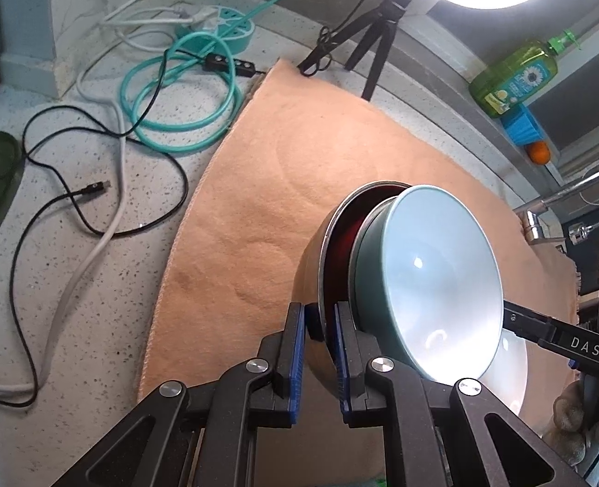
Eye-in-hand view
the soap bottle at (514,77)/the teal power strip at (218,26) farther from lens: The soap bottle.
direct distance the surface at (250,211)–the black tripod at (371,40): 31.6 centimetres.
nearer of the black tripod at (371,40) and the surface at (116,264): The surface at (116,264).
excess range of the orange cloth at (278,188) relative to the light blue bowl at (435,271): 9.8 centimetres.
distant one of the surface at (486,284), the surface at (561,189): The surface at (561,189).
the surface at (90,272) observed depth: 18.8 centimetres.
